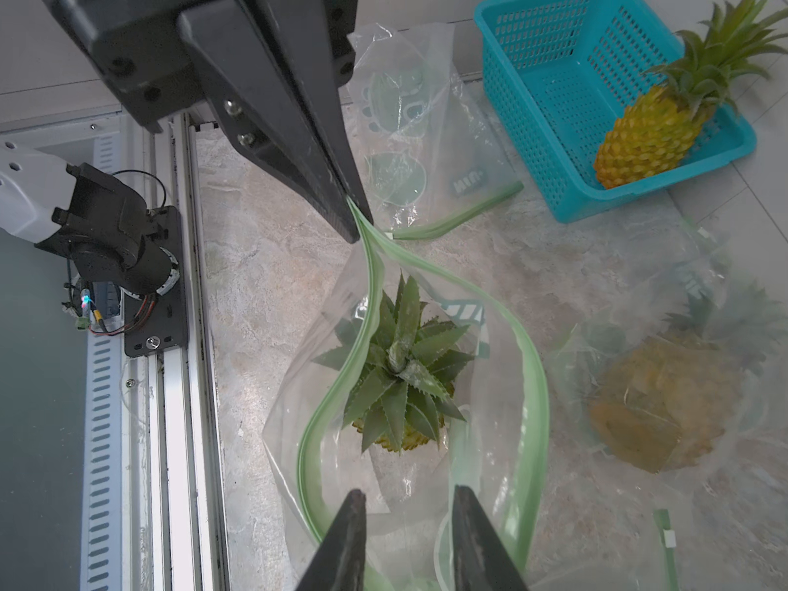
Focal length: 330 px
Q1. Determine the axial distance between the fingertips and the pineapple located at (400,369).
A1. About 101 mm.

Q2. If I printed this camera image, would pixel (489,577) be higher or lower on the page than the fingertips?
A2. Lower.

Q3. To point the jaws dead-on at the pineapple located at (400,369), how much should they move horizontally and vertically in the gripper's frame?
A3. Left 6 mm; down 29 mm.

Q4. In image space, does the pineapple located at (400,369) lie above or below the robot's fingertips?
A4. Above.

